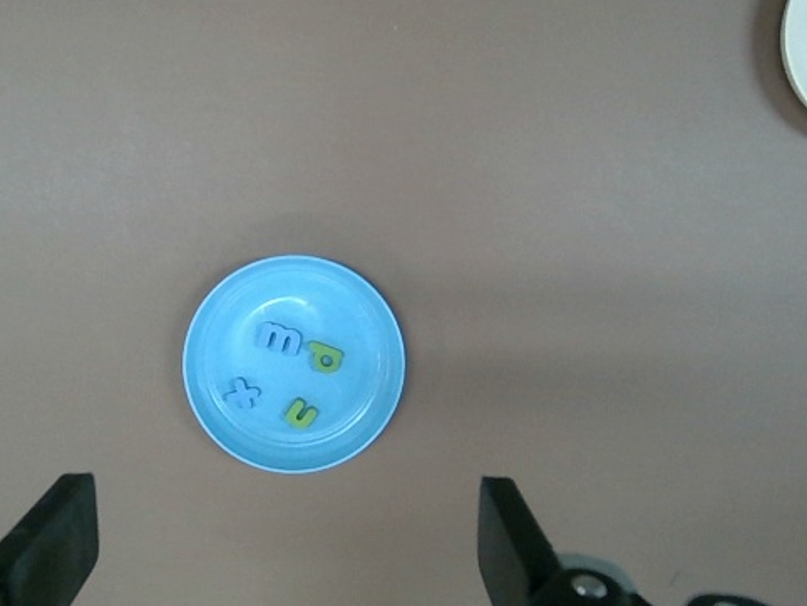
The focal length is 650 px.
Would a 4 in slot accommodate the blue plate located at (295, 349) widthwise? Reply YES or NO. NO.
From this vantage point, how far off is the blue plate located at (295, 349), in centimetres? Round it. 60 cm.
